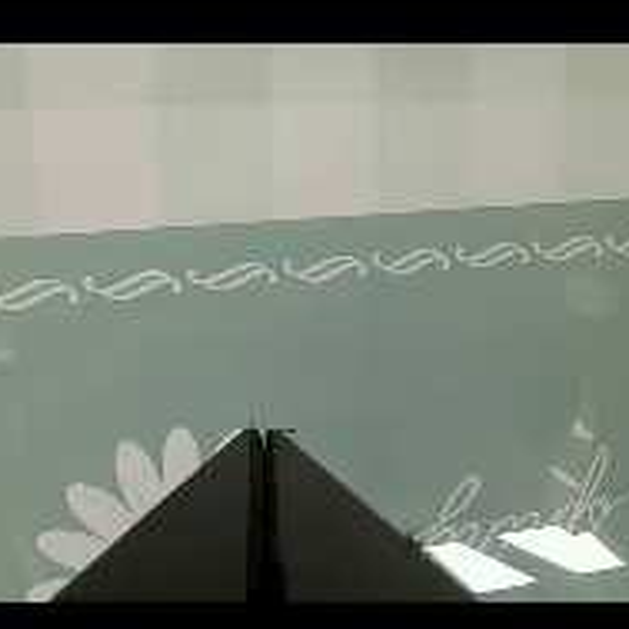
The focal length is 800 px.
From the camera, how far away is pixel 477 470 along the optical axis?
0.33m

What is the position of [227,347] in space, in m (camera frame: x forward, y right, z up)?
(0.285, -0.031, -0.012)

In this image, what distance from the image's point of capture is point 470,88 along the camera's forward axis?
0.30m

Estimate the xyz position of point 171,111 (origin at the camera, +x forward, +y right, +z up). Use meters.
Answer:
(0.263, -0.047, 0.067)

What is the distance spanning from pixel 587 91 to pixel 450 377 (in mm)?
123

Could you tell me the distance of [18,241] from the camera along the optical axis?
0.25m

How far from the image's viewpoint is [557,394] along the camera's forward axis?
340 millimetres

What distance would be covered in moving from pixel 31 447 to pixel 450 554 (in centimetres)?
17.7

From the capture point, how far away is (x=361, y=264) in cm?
29.8

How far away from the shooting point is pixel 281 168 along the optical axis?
0.28m

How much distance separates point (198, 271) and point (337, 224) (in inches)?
2.12

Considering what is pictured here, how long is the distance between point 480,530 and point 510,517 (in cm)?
1.5

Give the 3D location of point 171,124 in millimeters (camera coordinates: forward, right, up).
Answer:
(264, -47, 63)

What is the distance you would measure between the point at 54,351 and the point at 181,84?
0.10 m

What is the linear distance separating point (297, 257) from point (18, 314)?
9.8cm

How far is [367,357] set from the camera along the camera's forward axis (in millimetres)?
305

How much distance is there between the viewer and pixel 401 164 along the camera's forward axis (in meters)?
0.30

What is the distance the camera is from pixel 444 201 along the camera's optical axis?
30.5 cm
